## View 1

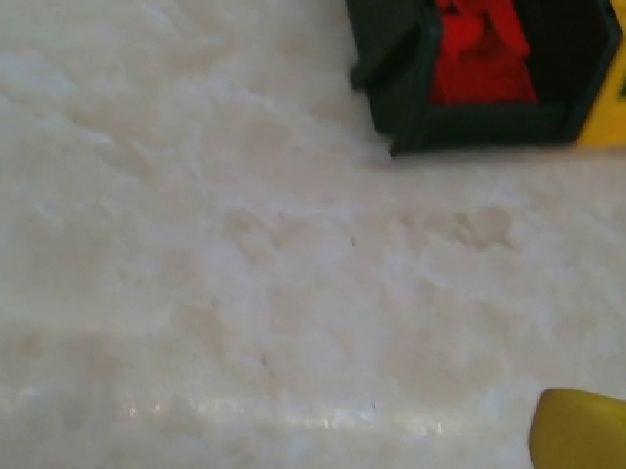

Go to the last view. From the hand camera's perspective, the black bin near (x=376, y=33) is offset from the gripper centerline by twenty-three millimetres up.
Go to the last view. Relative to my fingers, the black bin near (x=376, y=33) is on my right.
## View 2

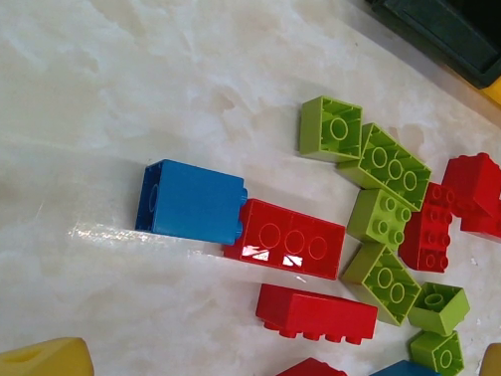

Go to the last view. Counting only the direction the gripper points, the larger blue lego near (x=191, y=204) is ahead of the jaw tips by eighty-four millimetres.
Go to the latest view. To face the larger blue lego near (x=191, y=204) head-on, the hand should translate forty-one millimetres left and three millimetres up.
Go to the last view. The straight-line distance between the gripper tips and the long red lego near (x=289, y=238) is one hundred eighteen millimetres.
